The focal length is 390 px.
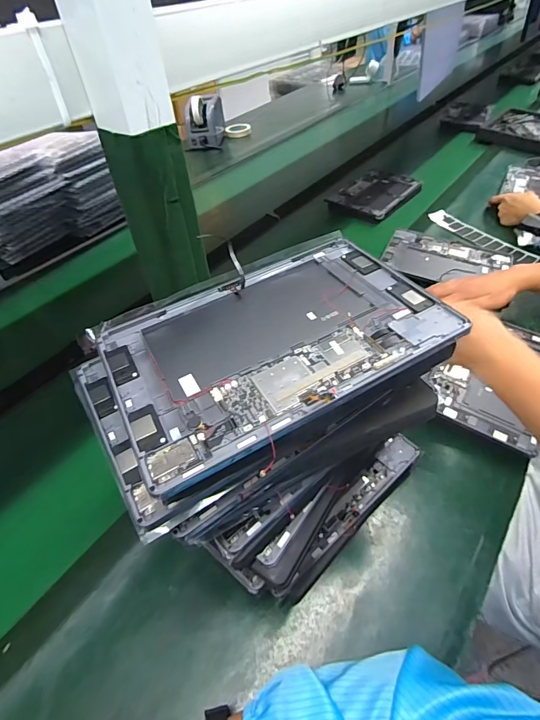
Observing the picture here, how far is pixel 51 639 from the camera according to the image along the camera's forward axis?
40.5cm

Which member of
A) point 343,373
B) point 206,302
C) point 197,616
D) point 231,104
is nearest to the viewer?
point 343,373

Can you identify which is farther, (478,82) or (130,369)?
(478,82)

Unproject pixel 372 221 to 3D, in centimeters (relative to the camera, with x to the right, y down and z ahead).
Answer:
(25.5, -34.2, 96.3)

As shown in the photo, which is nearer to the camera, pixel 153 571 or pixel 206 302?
pixel 206 302

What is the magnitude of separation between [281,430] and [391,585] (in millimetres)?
305

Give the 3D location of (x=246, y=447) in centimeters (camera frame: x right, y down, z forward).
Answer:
(-1.5, 5.5, 24.6)

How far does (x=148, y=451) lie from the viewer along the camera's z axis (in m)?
0.25

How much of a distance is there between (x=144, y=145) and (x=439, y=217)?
883mm

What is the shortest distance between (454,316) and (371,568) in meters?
0.31

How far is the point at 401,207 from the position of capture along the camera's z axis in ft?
3.30

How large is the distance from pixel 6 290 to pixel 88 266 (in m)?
0.20

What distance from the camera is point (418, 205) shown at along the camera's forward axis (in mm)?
1004

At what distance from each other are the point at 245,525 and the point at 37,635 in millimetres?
286

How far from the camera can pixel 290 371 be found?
0.922ft

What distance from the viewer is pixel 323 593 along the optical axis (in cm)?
42.8

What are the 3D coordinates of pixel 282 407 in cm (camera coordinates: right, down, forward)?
(0.8, 3.2, 26.1)

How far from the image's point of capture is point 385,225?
973mm

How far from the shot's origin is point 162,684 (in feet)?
1.26

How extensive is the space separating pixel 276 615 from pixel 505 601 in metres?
0.39

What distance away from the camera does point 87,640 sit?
40.1cm

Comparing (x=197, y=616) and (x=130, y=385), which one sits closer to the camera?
(x=130, y=385)

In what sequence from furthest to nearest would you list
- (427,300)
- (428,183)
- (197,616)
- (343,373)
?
(428,183) → (197,616) → (427,300) → (343,373)
